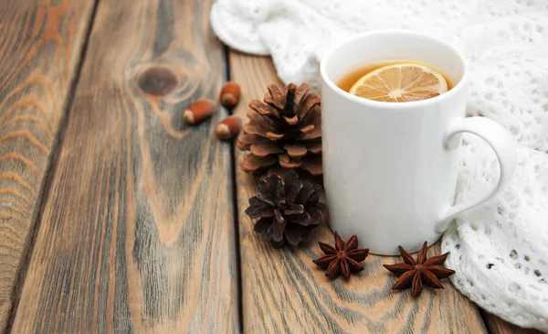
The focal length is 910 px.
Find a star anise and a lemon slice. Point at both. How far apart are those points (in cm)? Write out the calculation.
Star anise: pixel (419, 271), depth: about 51.3 cm
Lemon slice: pixel (400, 83), depth: about 51.7 cm
Difference in the image plane: about 10.6 cm
Depth difference = 51.7 - 51.3 = 0.4 cm
Total distance = sqrt(difference in the image plane^2 + depth difference^2) = sqrt(10.6^2 + 0.4^2) = 10.6 cm
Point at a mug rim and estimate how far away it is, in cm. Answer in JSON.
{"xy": [395, 104], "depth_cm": 47.7}
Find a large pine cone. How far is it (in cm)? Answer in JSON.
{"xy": [283, 132], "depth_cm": 58.2}
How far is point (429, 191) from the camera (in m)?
0.513
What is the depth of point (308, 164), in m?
0.582
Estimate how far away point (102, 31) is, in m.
0.784
